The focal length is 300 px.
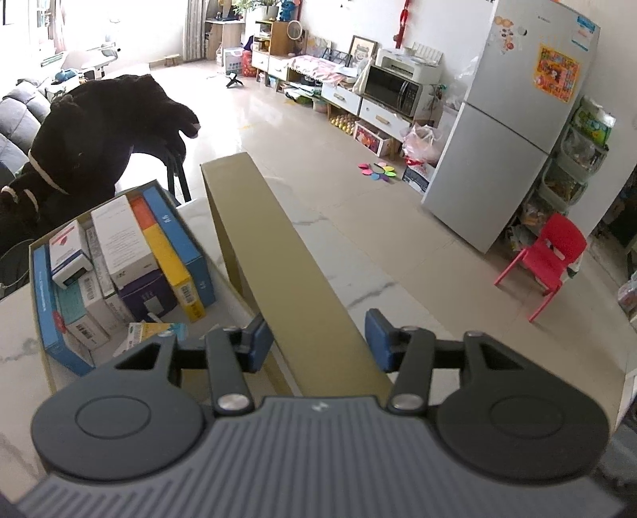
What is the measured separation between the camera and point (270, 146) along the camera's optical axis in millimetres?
2190

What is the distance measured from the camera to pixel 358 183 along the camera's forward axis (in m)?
1.989

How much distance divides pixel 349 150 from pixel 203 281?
215.4cm

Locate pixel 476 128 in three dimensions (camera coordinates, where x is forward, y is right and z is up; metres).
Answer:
(1.323, 0.815, 0.618)

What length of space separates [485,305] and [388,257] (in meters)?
0.607

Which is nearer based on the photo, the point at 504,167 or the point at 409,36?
the point at 504,167

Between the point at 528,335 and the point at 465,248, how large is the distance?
67.3cm

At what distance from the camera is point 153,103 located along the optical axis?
2.544ft

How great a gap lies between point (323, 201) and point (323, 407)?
1.768m

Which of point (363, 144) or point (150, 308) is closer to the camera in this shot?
point (150, 308)

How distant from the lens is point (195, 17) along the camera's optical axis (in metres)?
3.182

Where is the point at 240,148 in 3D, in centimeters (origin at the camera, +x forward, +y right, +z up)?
(211.0, -61.3, 73.9)

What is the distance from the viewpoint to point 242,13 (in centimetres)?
306.8

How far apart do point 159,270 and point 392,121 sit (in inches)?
82.65

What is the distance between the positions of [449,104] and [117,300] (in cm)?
209.4

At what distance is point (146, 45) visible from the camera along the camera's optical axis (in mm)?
3057

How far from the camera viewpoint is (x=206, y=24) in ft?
11.233

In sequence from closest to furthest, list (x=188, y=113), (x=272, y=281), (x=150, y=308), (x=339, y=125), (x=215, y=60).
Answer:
1. (x=272, y=281)
2. (x=150, y=308)
3. (x=188, y=113)
4. (x=339, y=125)
5. (x=215, y=60)

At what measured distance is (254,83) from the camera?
314.8 cm

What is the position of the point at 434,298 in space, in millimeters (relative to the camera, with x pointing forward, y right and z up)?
(1410, 569, -260)

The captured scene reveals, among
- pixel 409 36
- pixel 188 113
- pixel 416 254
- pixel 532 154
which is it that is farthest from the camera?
pixel 409 36

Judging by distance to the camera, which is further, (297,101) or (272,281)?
(297,101)

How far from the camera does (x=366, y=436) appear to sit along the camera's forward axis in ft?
0.169
